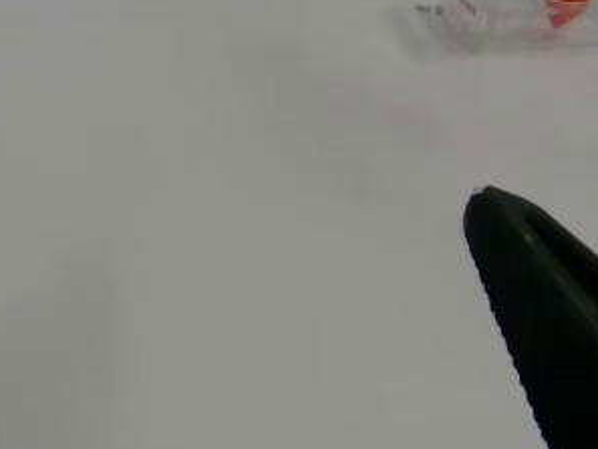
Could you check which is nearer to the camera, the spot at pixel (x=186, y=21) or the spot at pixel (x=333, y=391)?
The closer one is the spot at pixel (x=333, y=391).
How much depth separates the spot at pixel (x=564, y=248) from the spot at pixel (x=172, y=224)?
Around 22.1 centimeters, I think.
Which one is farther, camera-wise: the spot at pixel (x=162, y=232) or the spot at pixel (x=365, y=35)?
Probably the spot at pixel (x=365, y=35).
